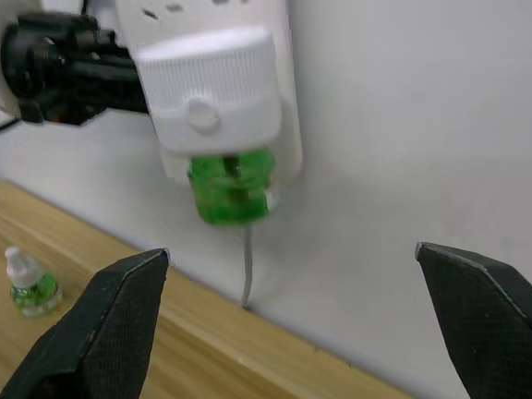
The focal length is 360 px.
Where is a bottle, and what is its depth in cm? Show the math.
Pixel: (36, 293)
Opposite edges: (7, 264), (52, 309)
Apparent size = sqrt((52 - 7)**2 + (309 - 264)**2) = 64 px
True size ~ 6.5 cm
Distance = focal length * true size / apparent size = 360 * 6.5 / 64 = 36.6 cm
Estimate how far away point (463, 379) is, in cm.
8.0
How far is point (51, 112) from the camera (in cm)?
20.6
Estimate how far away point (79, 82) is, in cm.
20.0
